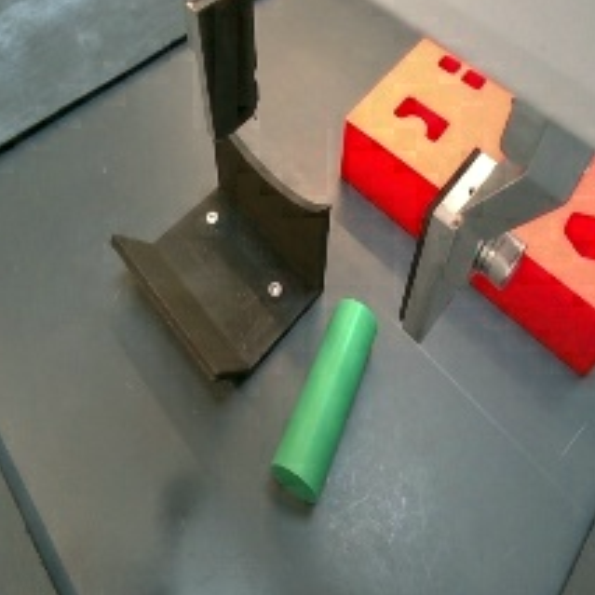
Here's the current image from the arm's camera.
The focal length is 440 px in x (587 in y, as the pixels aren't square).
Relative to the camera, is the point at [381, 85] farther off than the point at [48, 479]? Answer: Yes.
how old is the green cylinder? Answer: Can't tell its age from a photo.
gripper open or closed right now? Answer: open
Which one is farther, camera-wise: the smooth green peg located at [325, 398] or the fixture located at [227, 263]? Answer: fixture
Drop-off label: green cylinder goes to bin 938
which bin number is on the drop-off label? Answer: bin 938
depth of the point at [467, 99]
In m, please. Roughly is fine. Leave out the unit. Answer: 0.37
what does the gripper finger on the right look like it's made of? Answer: mostly metal
